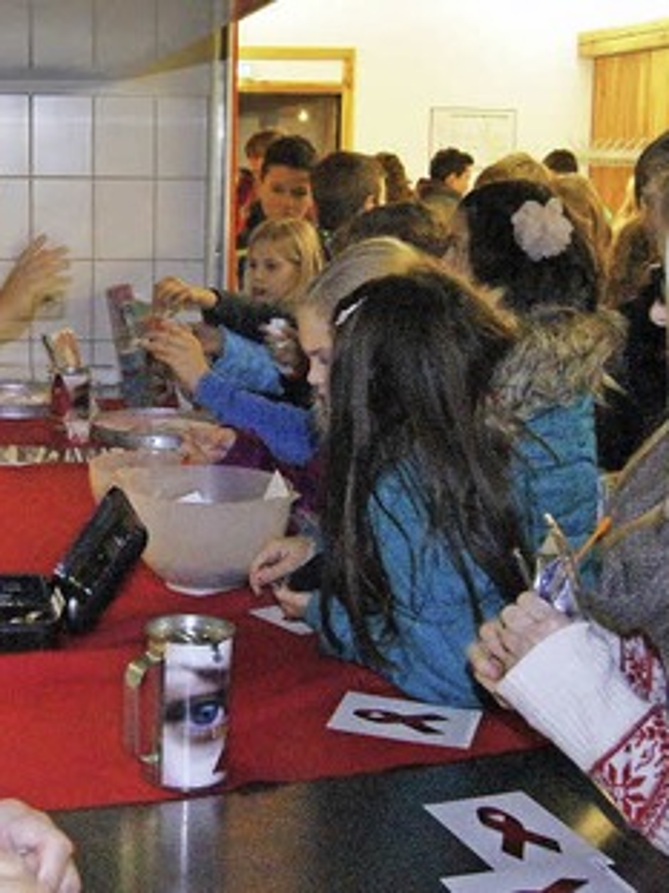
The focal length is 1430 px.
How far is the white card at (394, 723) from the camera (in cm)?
167.6
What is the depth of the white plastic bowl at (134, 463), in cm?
265.2
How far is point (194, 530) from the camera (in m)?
2.199
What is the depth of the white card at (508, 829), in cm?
132.2
